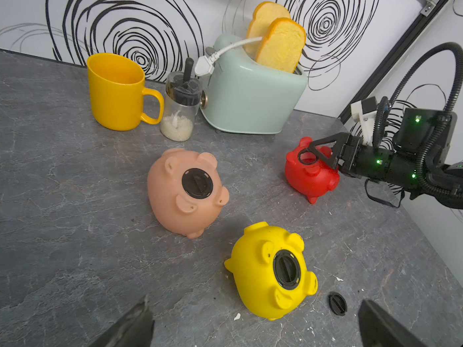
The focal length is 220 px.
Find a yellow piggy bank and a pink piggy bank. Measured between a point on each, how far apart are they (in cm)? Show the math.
Yellow piggy bank: pixel (275, 281), depth ≈ 26.8 cm
Pink piggy bank: pixel (189, 195), depth ≈ 28.9 cm
Offset in the image plane ≈ 14.5 cm
Depth offset = 28.9 - 26.8 = 2.1 cm
Distance = sqrt(offset in the image plane^2 + depth offset^2) = sqrt(14.5^2 + 2.1^2) = 14.7 cm
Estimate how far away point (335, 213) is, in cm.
54.3
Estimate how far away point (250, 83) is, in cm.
44.9
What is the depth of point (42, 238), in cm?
27.5
